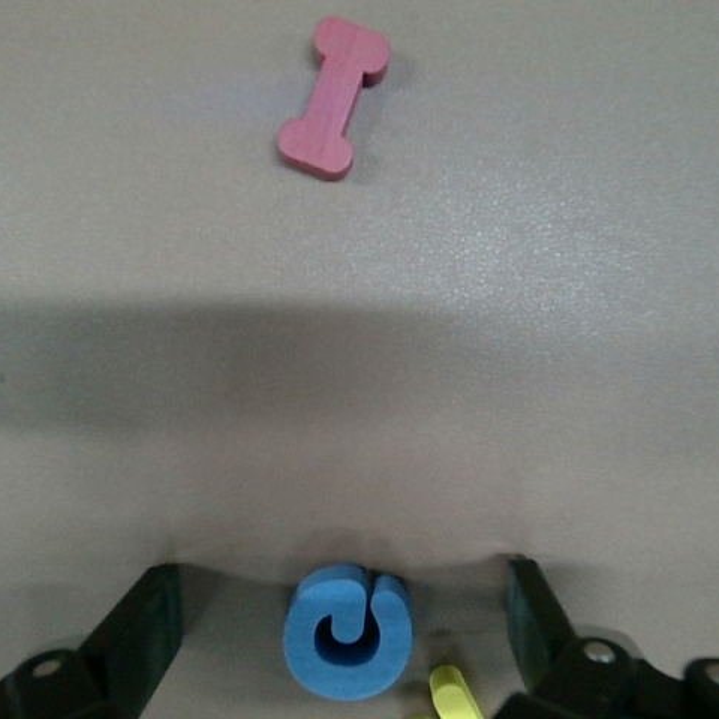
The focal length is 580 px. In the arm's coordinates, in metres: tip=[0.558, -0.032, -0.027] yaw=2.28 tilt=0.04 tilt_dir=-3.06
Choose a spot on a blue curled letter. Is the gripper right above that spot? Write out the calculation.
Blue curled letter: at (348, 629)
Going straight down, the gripper lands at: (345, 572)
Offset right in the image: about 0.002 m
Offset up in the image: about -0.003 m
Image right, in the arm's axes = (cos(yaw), sin(yaw)) = (cos(2.28), sin(2.28)) = (-0.651, 0.759)
Image up, in the arm's axes = (-sin(yaw), cos(yaw)) = (-0.759, -0.651)
Move = offset right * image right + offset up * image up = 0.002 * (-0.651, 0.759) + (-0.003) * (-0.759, -0.651) = (0.001, 0.003) m
Goal = tip + move = (0.558, -0.032) + (0.001, 0.003) = (0.559, -0.029) m
Distance to move = sqrt(0.001^2 + 0.003^2) = 0.003 m
Lined up (within 0.02 m)? 0.003 < 0.02, so yes
